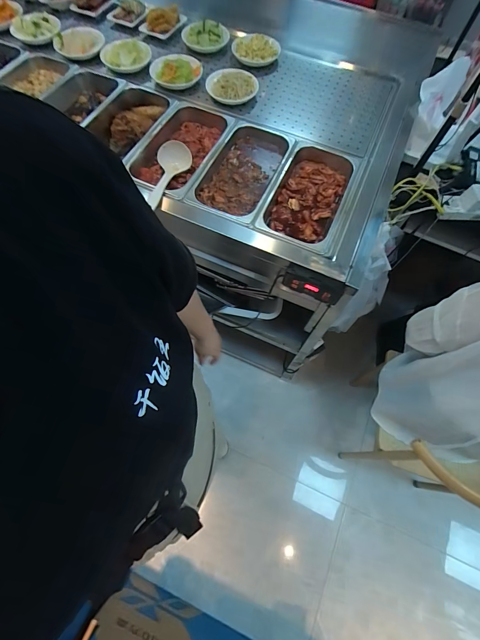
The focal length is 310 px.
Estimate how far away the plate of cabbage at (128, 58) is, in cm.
88.0
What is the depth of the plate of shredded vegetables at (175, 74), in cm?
86.5
